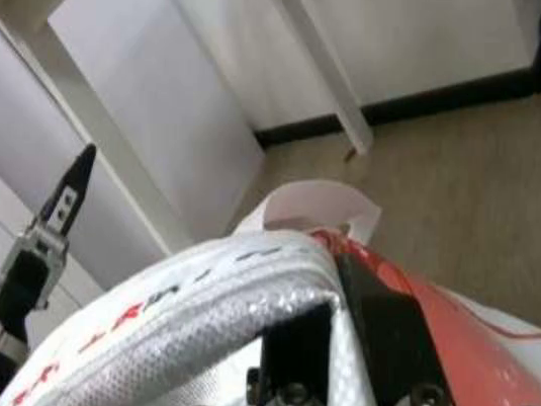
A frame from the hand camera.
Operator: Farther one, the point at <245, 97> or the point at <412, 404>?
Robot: The point at <245, 97>
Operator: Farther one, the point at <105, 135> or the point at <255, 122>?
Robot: The point at <255, 122>
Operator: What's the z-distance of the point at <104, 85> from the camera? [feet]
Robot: Around 4.4 ft
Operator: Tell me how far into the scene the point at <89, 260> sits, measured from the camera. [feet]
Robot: Around 4.6 ft
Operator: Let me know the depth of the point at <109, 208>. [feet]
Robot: Around 4.6 ft
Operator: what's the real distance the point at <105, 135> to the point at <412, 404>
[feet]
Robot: Around 2.8 ft
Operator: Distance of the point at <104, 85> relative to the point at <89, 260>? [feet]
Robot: Around 1.2 ft
